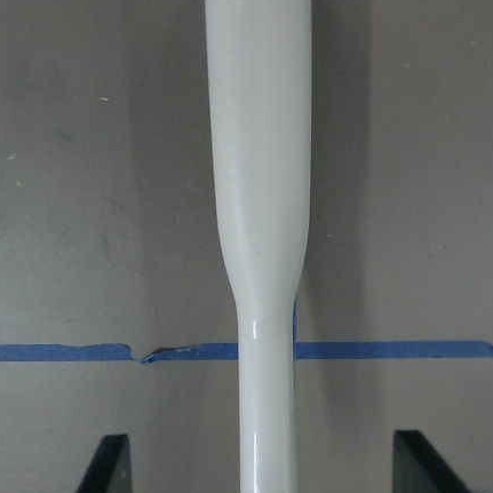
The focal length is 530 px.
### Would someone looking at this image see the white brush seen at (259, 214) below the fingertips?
no

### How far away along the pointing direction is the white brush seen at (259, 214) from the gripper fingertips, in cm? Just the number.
5.5

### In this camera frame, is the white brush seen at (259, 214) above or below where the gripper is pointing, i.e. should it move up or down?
up

